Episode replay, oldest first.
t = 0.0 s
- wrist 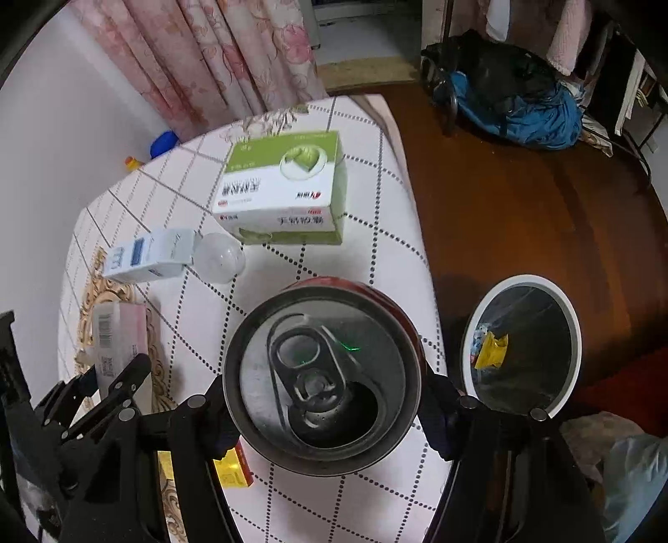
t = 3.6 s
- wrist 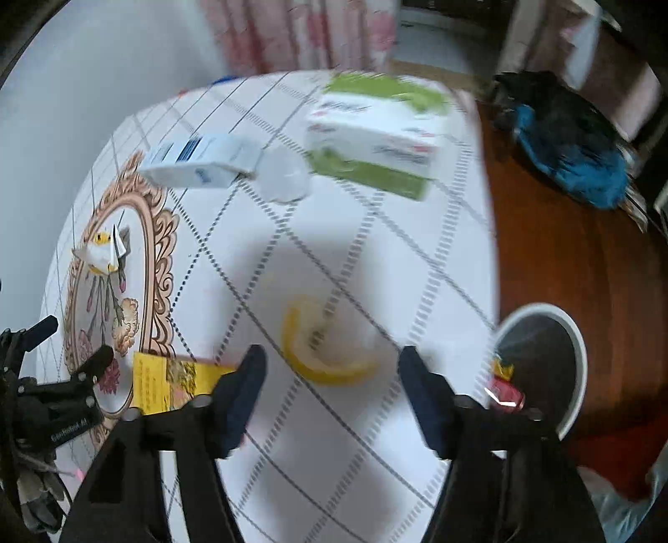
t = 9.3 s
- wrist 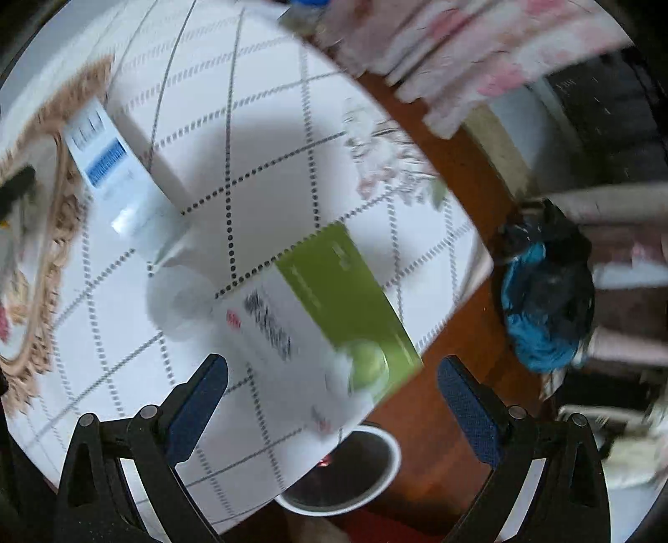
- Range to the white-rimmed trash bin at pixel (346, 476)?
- Approximately 454 mm
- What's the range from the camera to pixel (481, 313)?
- Approximately 813 mm
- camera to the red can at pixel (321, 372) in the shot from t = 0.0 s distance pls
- Approximately 73 mm
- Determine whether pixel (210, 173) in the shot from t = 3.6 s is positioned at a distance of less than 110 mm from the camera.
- No
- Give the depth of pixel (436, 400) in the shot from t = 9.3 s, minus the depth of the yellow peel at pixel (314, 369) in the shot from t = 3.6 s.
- 634 mm
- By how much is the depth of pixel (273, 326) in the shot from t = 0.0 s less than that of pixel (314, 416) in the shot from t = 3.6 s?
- 60 mm
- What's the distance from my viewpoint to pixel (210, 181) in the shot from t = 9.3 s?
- Approximately 149 mm
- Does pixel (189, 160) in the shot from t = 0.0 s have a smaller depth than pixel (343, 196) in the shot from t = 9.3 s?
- No
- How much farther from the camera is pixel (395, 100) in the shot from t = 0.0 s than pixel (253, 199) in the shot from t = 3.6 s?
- 624 mm
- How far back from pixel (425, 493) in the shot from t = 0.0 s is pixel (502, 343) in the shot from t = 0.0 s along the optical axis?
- Approximately 346 mm
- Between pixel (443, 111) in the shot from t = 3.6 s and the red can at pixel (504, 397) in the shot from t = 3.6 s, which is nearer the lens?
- Pixel (443, 111) in the shot from t = 3.6 s
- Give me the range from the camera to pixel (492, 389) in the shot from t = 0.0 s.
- Approximately 434 mm
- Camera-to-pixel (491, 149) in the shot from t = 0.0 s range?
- Approximately 690 mm
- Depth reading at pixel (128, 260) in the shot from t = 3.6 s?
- Approximately 185 mm
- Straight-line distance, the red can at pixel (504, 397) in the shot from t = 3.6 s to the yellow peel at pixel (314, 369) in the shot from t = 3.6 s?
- Approximately 448 mm
